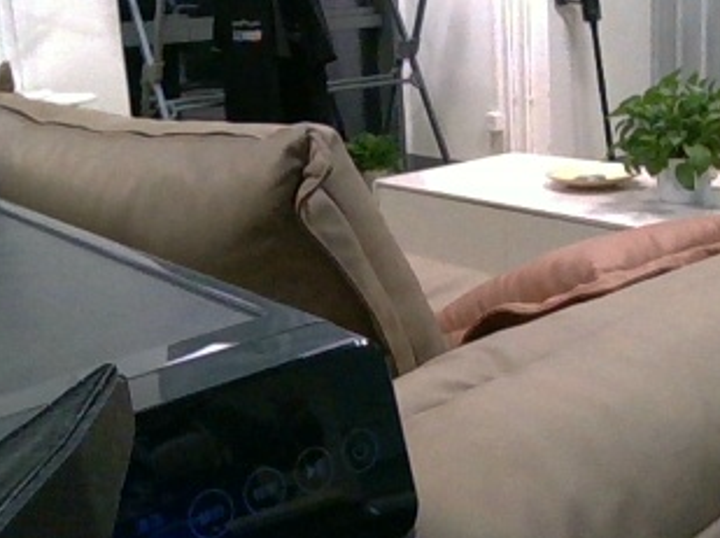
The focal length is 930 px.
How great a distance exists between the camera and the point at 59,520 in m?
0.086

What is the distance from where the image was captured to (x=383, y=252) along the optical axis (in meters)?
0.852

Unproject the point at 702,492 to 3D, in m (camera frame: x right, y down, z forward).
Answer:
(0.229, 0.150, 0.615)

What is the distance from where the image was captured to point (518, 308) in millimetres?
1125

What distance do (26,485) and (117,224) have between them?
86.6 cm

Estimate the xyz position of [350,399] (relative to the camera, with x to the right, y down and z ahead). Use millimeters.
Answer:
(-3, 55, 397)

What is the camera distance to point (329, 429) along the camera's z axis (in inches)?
15.35

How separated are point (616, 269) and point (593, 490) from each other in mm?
583

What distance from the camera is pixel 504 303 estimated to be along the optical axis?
3.896ft

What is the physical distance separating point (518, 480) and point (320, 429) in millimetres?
208

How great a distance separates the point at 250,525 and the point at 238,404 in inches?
1.84

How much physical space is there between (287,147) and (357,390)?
0.419m

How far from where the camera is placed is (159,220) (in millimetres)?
870

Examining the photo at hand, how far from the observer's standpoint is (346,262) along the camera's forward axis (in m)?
0.805

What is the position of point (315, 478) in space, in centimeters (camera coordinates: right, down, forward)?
(-1.8, 8.5, 38.5)

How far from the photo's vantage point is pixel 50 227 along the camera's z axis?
2.268 feet

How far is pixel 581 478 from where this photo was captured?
0.569 meters

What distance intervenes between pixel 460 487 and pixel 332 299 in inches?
12.21
